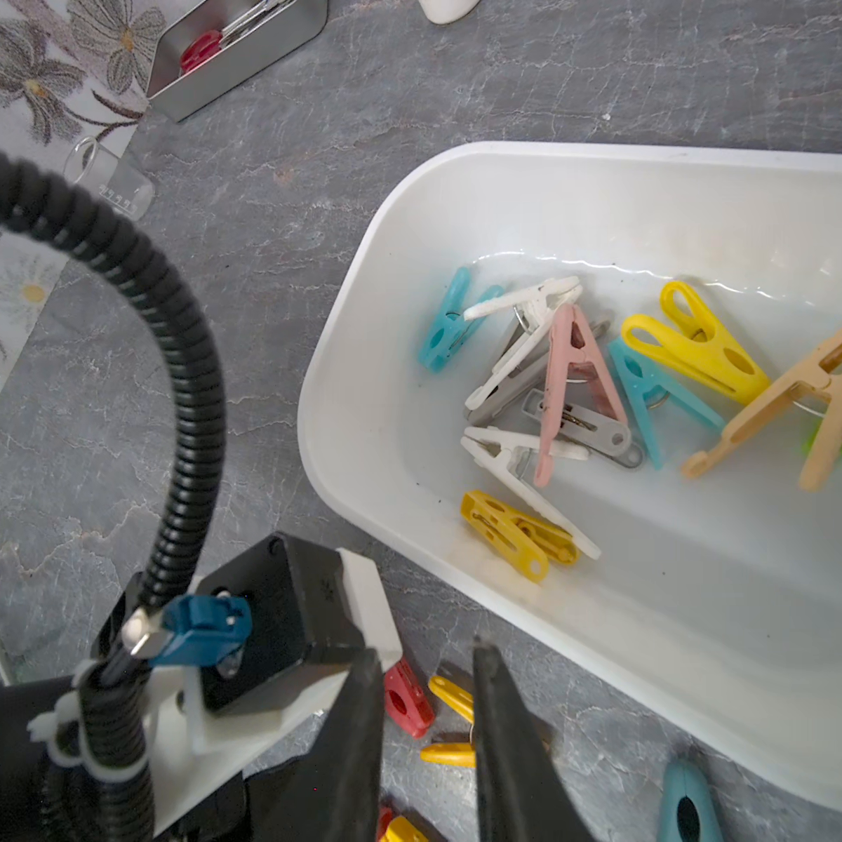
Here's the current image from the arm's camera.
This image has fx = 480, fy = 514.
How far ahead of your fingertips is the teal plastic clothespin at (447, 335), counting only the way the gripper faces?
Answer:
18.3 centimetres
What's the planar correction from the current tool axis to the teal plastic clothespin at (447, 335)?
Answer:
Right by 1.4 centimetres, up by 0.6 centimetres
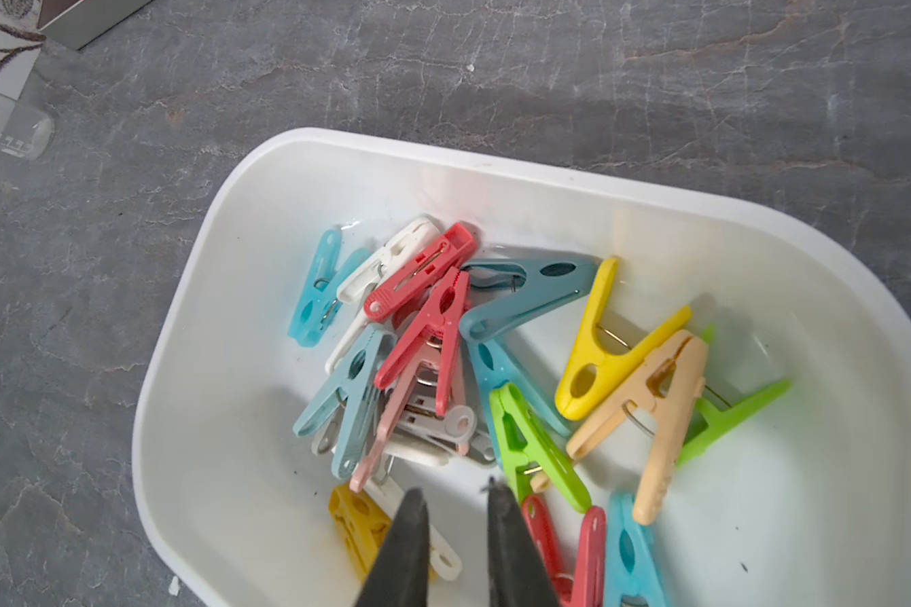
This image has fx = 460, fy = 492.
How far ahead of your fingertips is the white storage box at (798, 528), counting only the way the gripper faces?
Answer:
3.2 centimetres
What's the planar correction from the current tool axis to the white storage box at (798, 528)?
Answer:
Right by 10.9 centimetres, down by 4.8 centimetres
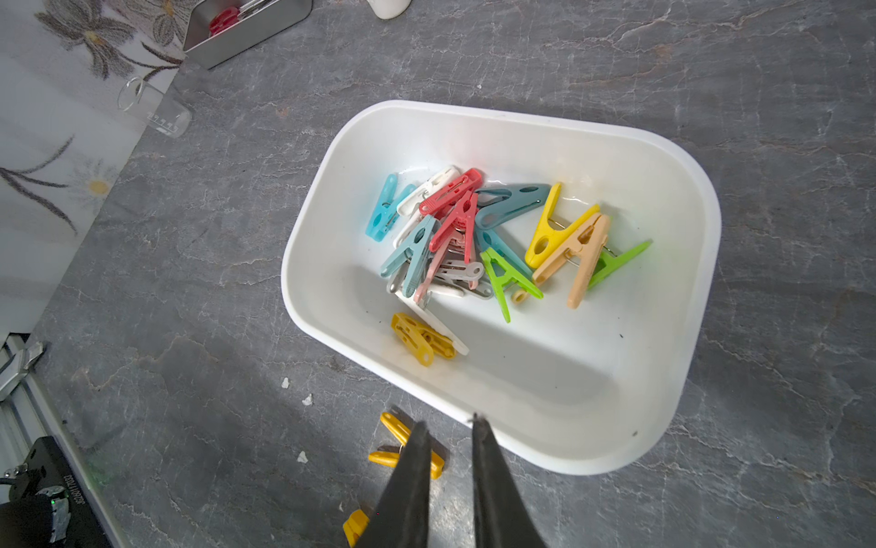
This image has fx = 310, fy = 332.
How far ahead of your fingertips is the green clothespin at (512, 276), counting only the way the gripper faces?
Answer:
12.3 centimetres
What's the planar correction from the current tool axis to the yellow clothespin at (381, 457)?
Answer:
Left by 4.6 centimetres, down by 12.8 centimetres
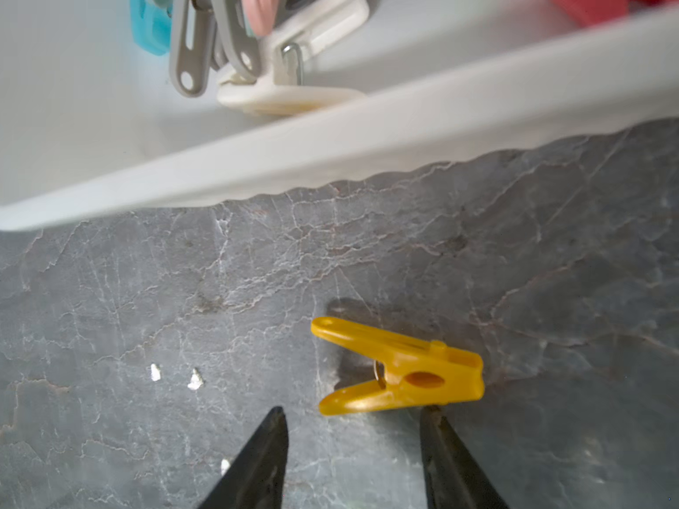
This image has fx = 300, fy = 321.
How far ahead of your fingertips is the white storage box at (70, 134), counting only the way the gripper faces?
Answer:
4.4 centimetres
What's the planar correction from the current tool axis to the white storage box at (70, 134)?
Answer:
Left by 9.6 centimetres, up by 7.7 centimetres
